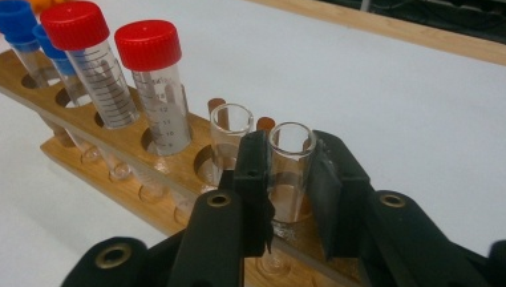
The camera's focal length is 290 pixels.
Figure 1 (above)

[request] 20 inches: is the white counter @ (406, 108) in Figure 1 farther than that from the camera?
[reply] nope
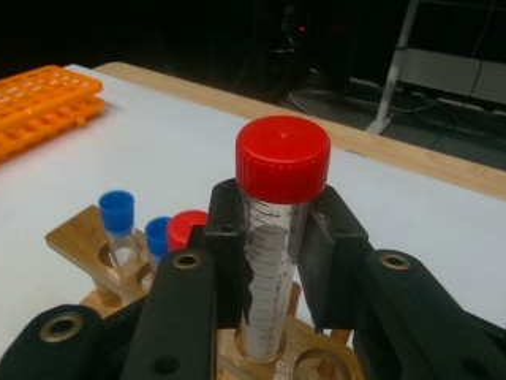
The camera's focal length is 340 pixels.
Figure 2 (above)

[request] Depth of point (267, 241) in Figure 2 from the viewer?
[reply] 3.2 inches
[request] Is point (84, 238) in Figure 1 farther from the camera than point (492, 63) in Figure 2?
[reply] nope
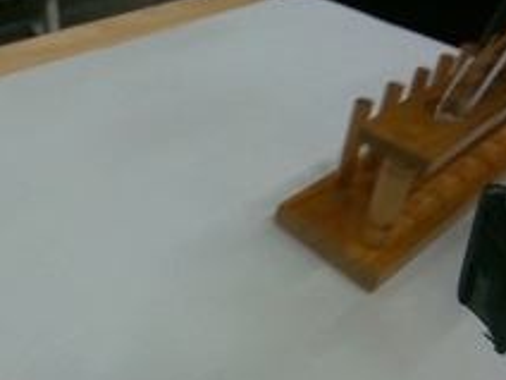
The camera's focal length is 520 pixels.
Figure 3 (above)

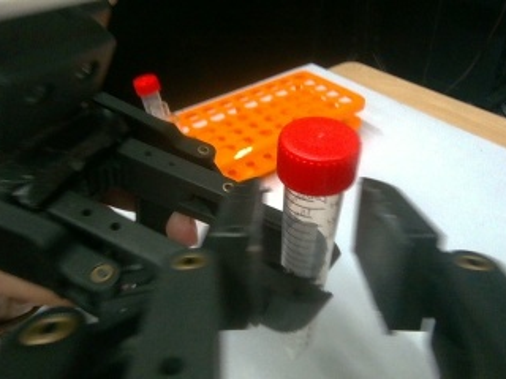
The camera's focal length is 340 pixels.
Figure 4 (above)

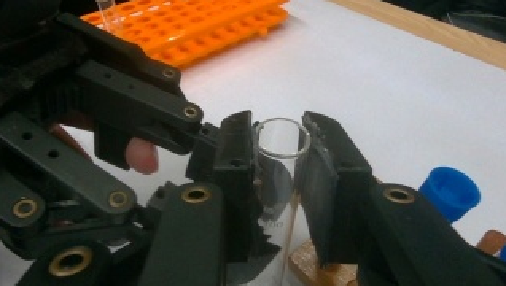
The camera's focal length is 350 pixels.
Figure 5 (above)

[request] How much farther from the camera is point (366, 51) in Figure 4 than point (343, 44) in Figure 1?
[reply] 47.2 inches
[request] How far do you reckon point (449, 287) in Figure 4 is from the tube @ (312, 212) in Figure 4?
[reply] 1.6 inches
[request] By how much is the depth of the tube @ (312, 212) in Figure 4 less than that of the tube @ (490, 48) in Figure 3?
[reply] 5.9 inches
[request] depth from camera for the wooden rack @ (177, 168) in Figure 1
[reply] 4.6 inches
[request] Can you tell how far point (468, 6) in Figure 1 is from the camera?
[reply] 65.2 inches
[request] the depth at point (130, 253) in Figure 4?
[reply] 4.1 inches
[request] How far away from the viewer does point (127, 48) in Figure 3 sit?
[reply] 18.5 inches
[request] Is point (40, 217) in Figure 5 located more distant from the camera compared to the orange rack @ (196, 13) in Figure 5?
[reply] nope
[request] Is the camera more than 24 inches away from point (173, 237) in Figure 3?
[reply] nope
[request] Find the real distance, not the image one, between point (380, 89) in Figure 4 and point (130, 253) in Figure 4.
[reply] 21.0 inches
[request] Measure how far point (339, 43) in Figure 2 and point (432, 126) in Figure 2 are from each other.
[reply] 25.2 inches
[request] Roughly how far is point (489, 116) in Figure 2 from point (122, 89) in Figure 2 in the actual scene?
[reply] 78.7 inches
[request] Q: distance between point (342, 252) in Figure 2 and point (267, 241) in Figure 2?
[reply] 0.7 inches
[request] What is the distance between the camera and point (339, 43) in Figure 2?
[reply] 68.2 inches
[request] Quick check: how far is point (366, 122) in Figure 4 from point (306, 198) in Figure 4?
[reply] 14.9 inches
